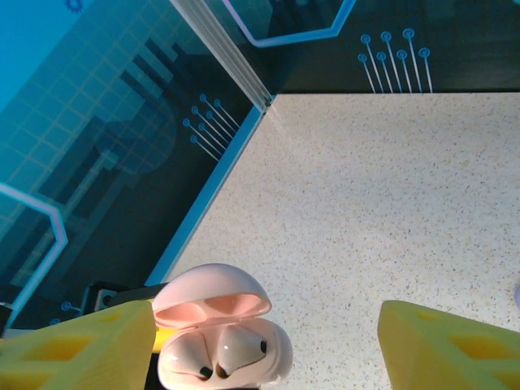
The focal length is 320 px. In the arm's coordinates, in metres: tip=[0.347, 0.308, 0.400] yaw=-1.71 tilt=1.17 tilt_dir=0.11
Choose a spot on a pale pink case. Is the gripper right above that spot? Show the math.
Pale pink case: pixel (214, 296)
Where the gripper would land: below the image
Gap right in the image ≈ -0.018 m
Gap up in the image ≈ 0.009 m
Image right, in the arm's axes = (cos(yaw), sin(yaw)) = (cos(-1.71), sin(-1.71)) = (-0.139, -0.990)
Image up, in the arm's axes = (-sin(yaw), cos(yaw)) = (0.990, -0.139)
Move = gap right × image right + gap up × image up = -0.018 × (-0.139, -0.990) + 0.009 × (0.990, -0.139) = (0.011, 0.017) m
Goal = tip + move = (0.347, 0.308) + (0.011, 0.017) = (0.358, 0.325) m
Distance to move = √(0.011² + 0.017²) = 0.02025 m
Lined up (within 0.02 m)? 0.02025 ≥ 0.02, so no
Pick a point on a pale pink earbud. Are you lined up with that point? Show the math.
Pale pink earbud: pixel (240, 347)
Where the gripper would land: below the image
Gap right in the image ≈ -0.016 m
Gap up in the image ≈ -0.005 m (measured parallel to the ground, though from here the point appears above the landing spot)
Image right, in the arm's axes = (cos(yaw), sin(yaw)) = (cos(-1.71), sin(-1.71)) = (-0.139, -0.990)
Image up, in the arm's axes = (-sin(yaw), cos(yaw)) = (0.990, -0.139)
Move = gap right × image right + gap up × image up = -0.016 × (-0.139, -0.990) + (-0.005) × (0.990, -0.139) = (-0.003, 0.017) m
Goal = tip + move = (0.347, 0.308) + (-0.003, 0.017) = (0.344, 0.325) m
Distance to move = √((-0.003)² + 0.017²) = 0.017 m
Lined up (within 0.02 m)? 0.017 < 0.02, so yes
